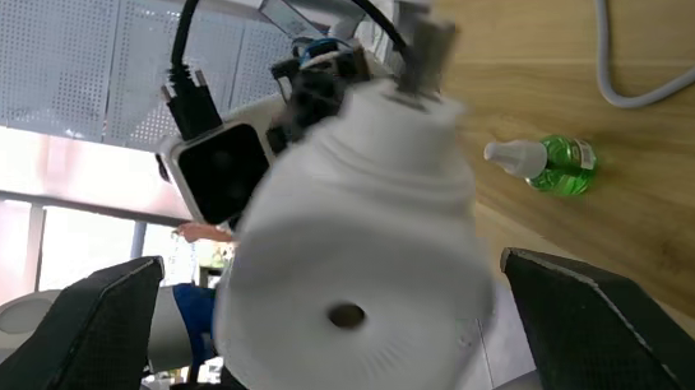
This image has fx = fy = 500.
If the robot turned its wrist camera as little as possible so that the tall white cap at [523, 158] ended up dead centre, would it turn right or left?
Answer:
right
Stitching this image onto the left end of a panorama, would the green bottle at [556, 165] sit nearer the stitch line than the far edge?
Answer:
yes
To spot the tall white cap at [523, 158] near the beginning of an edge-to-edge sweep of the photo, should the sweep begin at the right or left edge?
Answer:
right
